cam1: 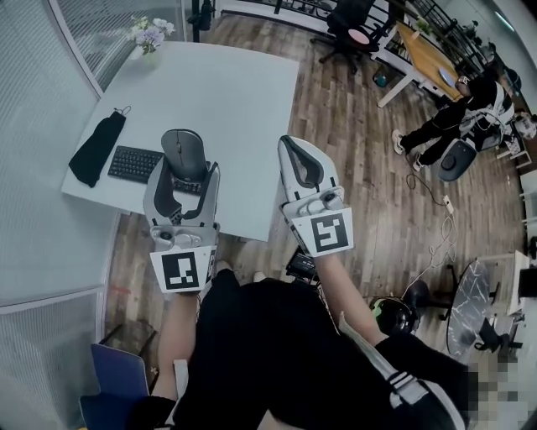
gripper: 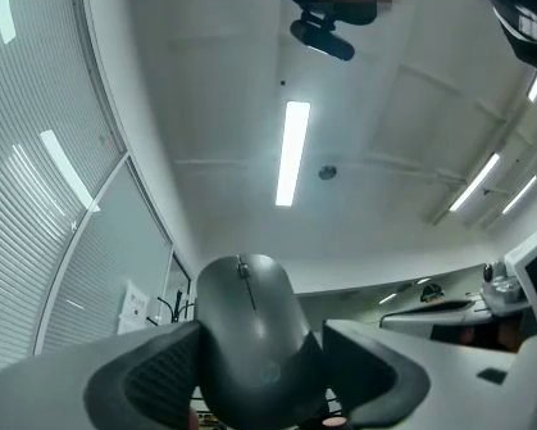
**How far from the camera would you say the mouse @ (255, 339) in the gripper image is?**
0.08 m.

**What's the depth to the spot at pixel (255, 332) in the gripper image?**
0.08 m.

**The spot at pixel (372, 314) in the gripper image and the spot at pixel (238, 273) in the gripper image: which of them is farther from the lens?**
The spot at pixel (372, 314) in the gripper image.

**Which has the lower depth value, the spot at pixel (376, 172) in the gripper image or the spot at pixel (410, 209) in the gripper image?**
The spot at pixel (376, 172) in the gripper image.

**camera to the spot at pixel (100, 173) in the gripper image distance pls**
0.84 m.

